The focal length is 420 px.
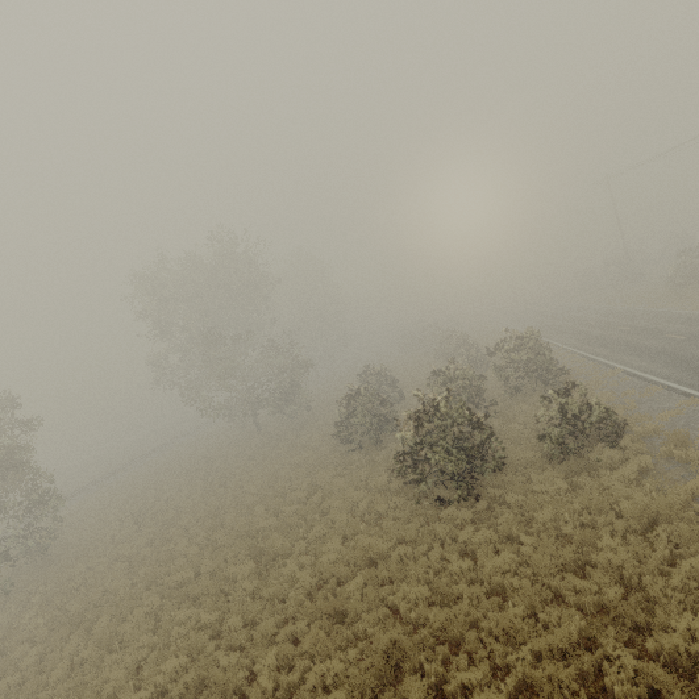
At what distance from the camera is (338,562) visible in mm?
12852

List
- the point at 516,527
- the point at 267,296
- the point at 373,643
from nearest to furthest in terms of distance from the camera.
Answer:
the point at 373,643, the point at 516,527, the point at 267,296

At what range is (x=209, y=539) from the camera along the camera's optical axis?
60.1 ft

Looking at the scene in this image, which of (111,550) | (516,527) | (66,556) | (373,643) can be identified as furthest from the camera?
(66,556)

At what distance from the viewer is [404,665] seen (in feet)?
26.5

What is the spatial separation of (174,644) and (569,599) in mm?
10484

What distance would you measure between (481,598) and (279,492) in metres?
12.9

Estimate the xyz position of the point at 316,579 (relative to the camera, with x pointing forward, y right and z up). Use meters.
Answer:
(12.06, -0.98, -6.73)

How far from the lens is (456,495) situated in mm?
13583

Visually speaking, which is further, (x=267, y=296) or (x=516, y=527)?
(x=267, y=296)

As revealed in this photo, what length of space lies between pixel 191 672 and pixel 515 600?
304 inches

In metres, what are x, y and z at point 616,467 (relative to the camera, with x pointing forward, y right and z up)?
(13.18, 8.25, -3.71)

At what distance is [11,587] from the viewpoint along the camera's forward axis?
65.3ft

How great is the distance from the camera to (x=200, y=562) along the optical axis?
15868mm

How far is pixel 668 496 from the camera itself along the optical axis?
1020cm

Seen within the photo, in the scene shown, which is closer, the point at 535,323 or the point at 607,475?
the point at 607,475

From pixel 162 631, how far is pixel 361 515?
7238 mm

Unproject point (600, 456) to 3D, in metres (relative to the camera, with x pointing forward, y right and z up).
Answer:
(13.28, 7.82, -3.36)

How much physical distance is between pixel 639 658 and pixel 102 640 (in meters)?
14.0

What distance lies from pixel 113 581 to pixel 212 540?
4623 millimetres

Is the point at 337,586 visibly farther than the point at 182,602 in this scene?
No

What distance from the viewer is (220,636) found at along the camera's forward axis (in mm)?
11480
